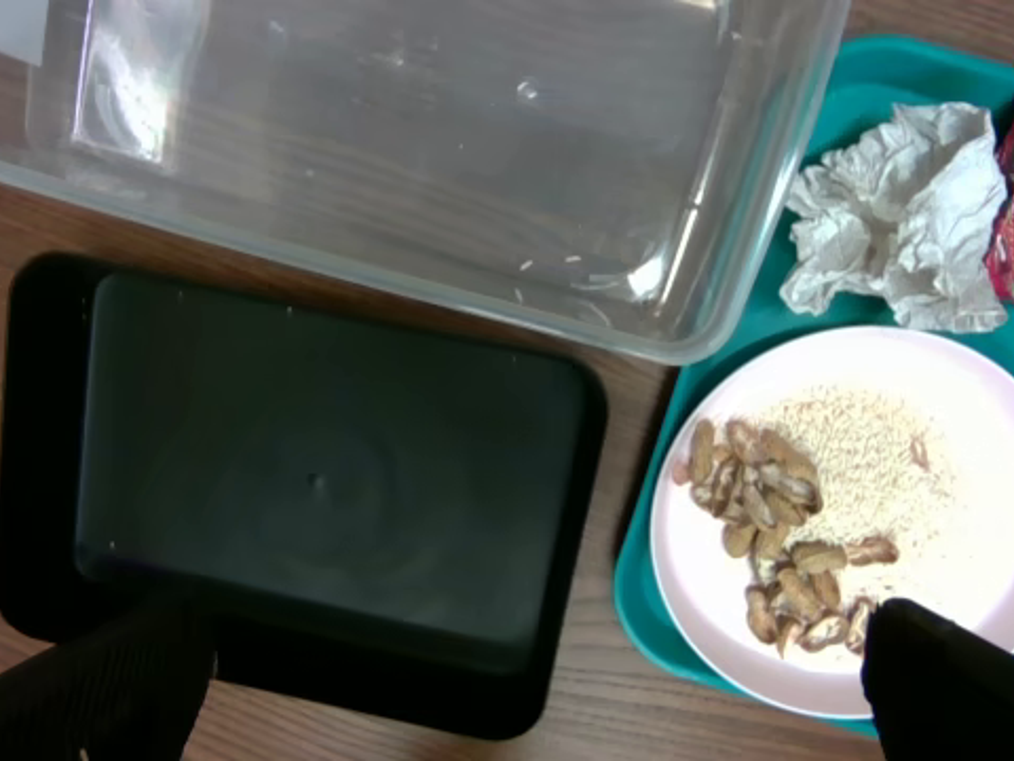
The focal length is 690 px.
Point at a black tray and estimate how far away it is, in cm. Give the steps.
Pixel: (203, 485)
Edges: (2, 438), (573, 558)
Span in pixels = sqrt((573 - 2)**2 + (558 - 438)**2) = 583 px
True span ~ 27.6 cm
Distance from the camera = focal length * true span / span in pixels = 690 * 27.6 / 583 = 32.7 cm
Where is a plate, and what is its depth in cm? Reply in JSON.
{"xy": [888, 360], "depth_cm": 30.4}
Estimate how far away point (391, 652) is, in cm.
35.8
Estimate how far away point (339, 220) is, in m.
0.323
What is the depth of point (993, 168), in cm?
26.2
